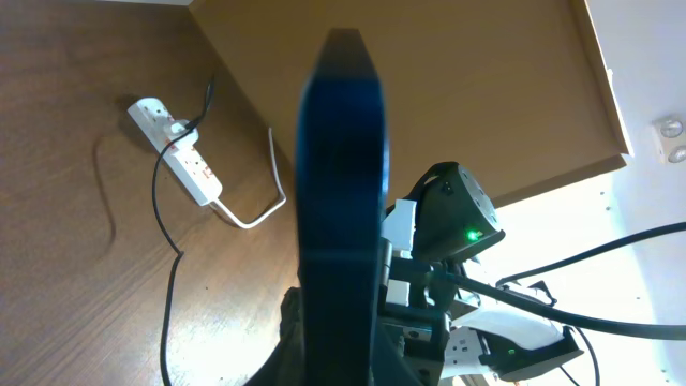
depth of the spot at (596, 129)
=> 82.3 centimeters
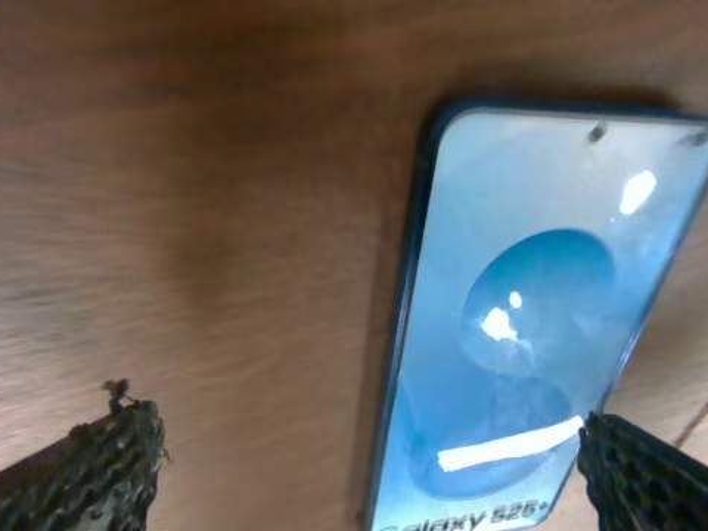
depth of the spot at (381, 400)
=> 14.1 centimeters
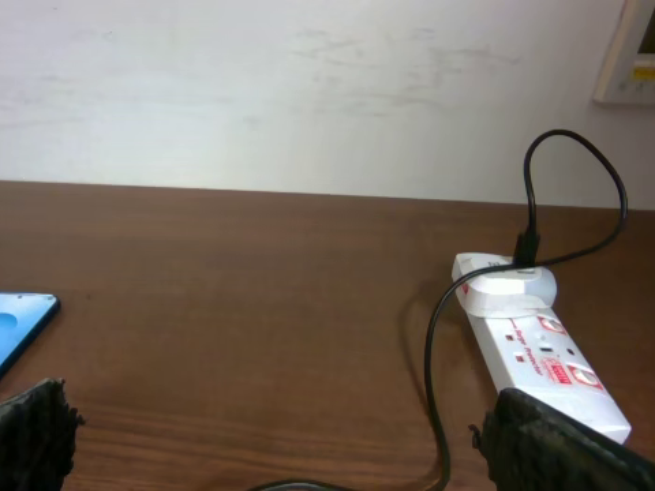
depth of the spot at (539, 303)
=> 36.0 centimeters
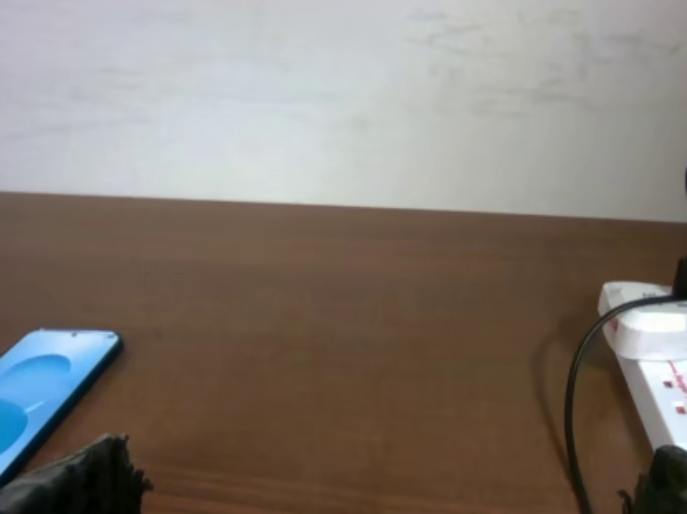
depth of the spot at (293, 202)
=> 65.2 centimeters
